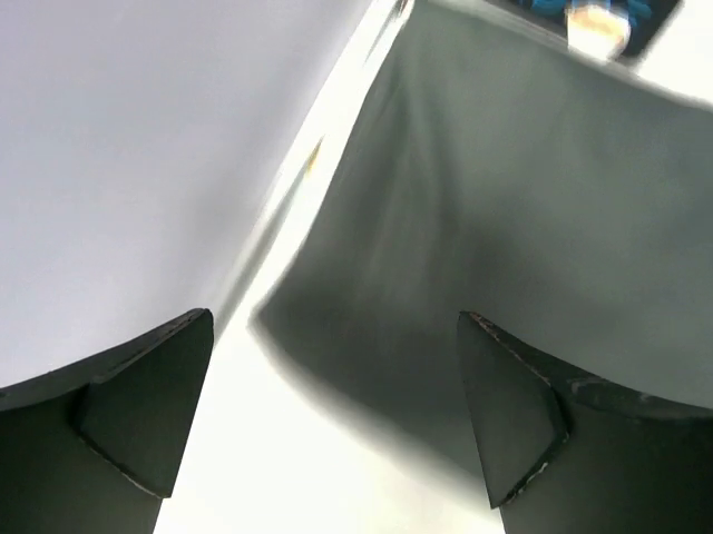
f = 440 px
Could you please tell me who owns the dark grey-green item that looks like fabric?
Sorry, the photo can't show that.
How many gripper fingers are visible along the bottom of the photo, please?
Two.
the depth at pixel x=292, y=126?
10 inches.
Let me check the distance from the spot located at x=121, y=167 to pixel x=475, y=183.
7 inches.
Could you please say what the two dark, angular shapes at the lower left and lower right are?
They appear to be the fingers of the gripper.
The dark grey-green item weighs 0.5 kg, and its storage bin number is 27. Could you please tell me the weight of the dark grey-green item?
0.5 kg.
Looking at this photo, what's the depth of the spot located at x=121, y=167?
9 inches.
